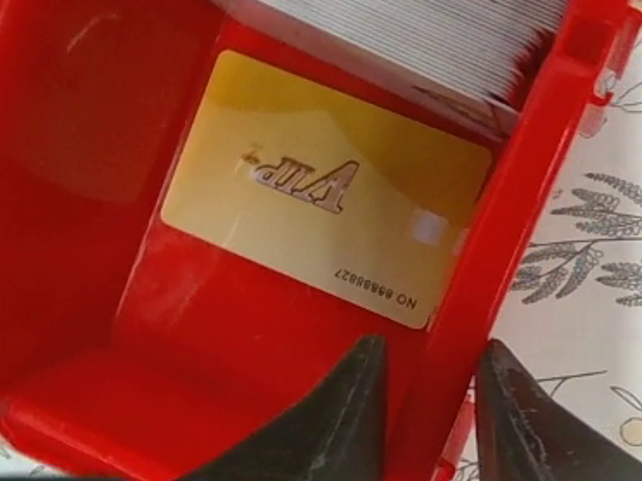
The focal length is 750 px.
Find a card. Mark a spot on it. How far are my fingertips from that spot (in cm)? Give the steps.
Where the fingertips would meet: at (430, 357), depth ≈ 14.9 cm
Card: at (327, 187), depth ≈ 21.2 cm
Ahead = object depth - fingertip depth = 21.2 - 14.9 = 6.3 cm
Right of the fingertips ≈ -2.9 cm
Down from the fingertips ≈ -4.0 cm
Distance = √(ahead² + right² + down²) = √(6.3² + (-2.9)² + (-4.0)²) = 8.0 cm
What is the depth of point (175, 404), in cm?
20.2
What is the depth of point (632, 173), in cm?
20.3
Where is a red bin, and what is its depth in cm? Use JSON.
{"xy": [99, 333], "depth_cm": 21.8}
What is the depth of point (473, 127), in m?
0.20
